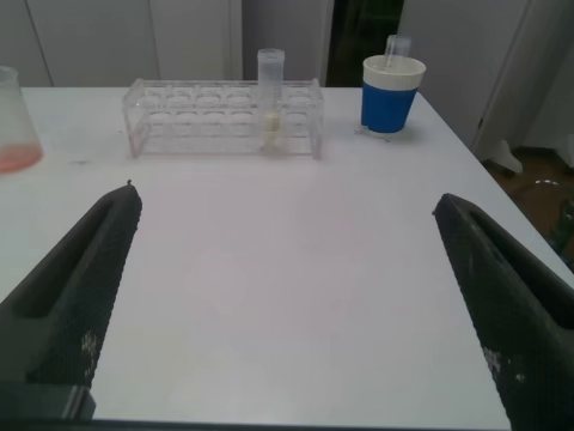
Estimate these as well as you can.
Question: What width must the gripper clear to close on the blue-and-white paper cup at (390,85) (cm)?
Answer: 6.4 cm

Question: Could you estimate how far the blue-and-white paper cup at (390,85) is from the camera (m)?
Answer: 0.480 m

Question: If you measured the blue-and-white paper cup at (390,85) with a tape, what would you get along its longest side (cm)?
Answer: 9.6 cm

